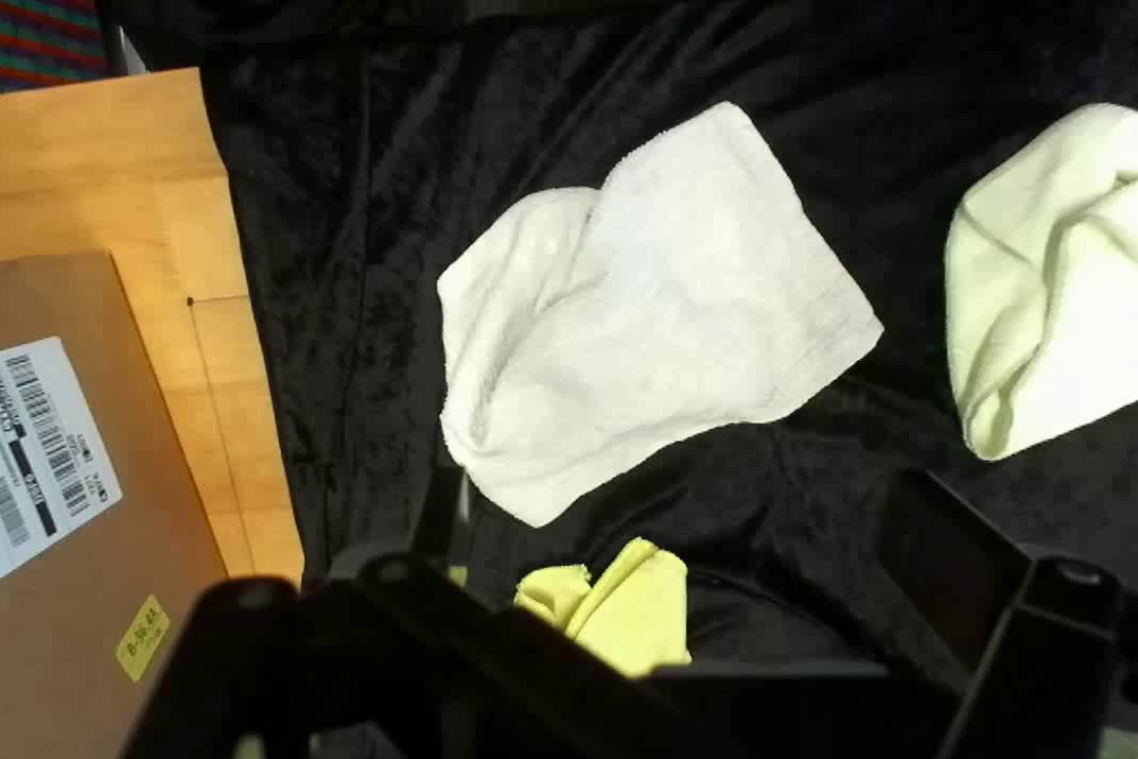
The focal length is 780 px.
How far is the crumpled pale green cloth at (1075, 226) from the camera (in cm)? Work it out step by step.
Physical size ≈ 18.3 cm
Edges: (1075, 113), (1075, 429)
Size in pixels = 429 - 113 = 316 px
Depth = focal length × physical size / size in pixels = 780 × 18.3 / 316 = 45.2 cm
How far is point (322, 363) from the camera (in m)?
0.517
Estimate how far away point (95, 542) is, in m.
0.437
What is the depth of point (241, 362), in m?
0.529
